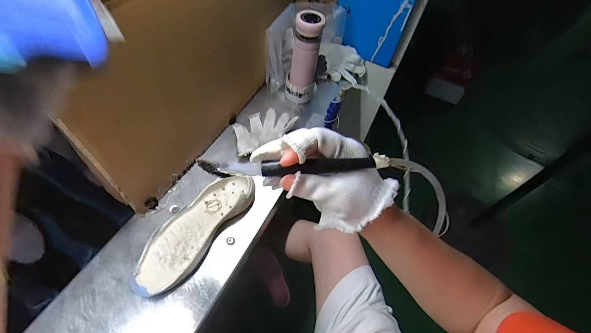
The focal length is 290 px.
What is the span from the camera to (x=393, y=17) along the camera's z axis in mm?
822

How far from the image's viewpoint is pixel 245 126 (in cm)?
73.8

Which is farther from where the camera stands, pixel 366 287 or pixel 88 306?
pixel 366 287

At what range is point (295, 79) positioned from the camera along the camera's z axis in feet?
2.532

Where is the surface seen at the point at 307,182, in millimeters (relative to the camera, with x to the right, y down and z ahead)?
(11, 14, 251)

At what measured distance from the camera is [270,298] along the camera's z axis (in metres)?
1.119

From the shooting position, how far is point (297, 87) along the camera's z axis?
78.8 cm

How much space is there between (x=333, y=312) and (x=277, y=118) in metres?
0.487

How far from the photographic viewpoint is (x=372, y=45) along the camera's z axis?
0.913 metres

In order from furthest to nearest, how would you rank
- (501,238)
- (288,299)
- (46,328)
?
(501,238) → (288,299) → (46,328)

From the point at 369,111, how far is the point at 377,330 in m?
0.761

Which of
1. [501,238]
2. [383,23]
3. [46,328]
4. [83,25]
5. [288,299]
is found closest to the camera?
[83,25]

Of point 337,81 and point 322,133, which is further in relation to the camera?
point 337,81

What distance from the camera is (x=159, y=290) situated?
496 millimetres

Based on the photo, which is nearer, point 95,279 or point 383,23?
point 95,279

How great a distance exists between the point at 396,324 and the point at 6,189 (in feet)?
1.993

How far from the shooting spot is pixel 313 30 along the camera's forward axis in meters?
0.666

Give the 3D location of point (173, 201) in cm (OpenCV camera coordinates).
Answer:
(-26.0, 7.3, 61.3)

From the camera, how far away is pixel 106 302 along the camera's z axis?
19.36 inches

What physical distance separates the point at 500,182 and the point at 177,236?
2.356m

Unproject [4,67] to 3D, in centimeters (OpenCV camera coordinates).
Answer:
(-15.2, -5.1, 15.1)

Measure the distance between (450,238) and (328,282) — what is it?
1.394 metres

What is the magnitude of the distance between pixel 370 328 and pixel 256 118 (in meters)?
0.538
